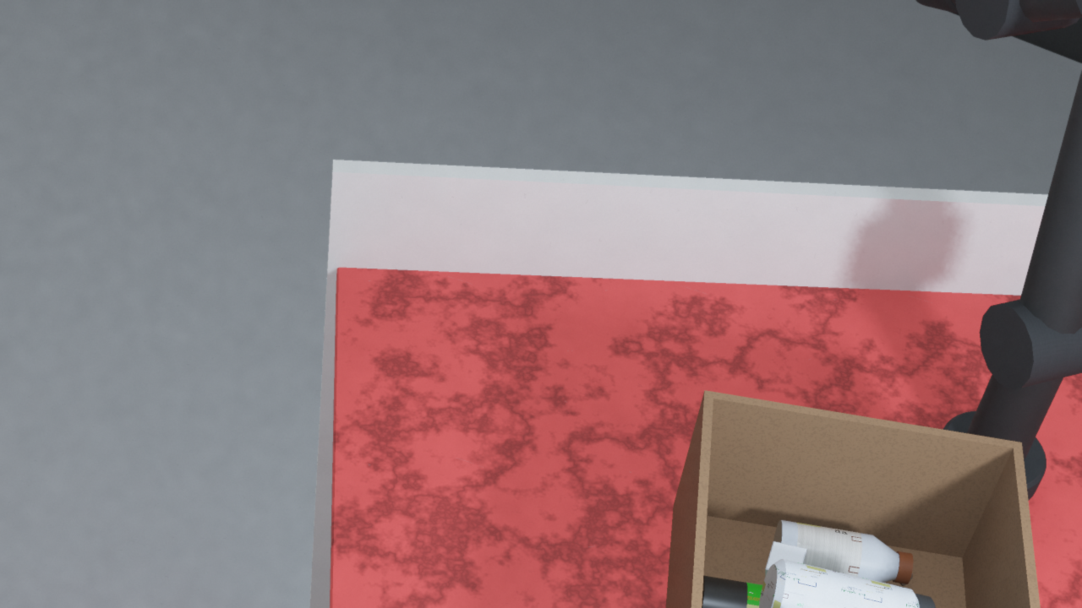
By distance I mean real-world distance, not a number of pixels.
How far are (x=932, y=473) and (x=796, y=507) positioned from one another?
0.455ft

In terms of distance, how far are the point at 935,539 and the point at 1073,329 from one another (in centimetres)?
24.8

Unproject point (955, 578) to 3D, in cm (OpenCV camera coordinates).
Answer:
(40.8, 27.0, 176.2)

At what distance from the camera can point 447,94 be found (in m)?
3.50

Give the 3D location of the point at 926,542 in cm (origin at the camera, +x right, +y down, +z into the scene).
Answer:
(38.1, 23.6, 177.1)

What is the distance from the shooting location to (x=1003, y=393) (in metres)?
1.76

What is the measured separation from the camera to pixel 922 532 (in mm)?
1761

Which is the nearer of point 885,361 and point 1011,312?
point 1011,312

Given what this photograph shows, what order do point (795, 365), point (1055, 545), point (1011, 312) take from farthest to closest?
point (795, 365), point (1055, 545), point (1011, 312)

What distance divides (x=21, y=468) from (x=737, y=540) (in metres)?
1.37

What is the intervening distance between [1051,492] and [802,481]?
0.31 metres

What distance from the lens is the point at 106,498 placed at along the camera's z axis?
2694mm

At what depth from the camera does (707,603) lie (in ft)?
5.36

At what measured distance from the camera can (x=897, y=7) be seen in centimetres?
390.4

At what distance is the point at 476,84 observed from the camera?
352.7 cm

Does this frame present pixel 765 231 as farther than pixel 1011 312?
Yes

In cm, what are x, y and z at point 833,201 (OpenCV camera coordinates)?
(31.9, -11.2, 195.5)

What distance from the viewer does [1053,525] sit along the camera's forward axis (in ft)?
6.00

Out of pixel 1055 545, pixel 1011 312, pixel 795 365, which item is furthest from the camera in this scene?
pixel 795 365

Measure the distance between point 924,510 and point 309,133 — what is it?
1.88m

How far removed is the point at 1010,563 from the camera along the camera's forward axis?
161.3 cm

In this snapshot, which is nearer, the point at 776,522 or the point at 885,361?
the point at 776,522

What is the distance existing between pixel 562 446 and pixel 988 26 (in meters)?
0.59
